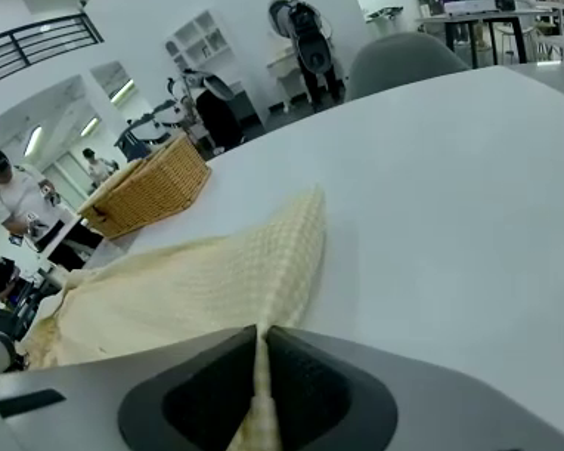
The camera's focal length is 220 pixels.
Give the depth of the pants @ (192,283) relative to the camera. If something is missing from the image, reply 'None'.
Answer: Around 0.18m.
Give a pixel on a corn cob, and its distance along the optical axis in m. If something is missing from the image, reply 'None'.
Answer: None
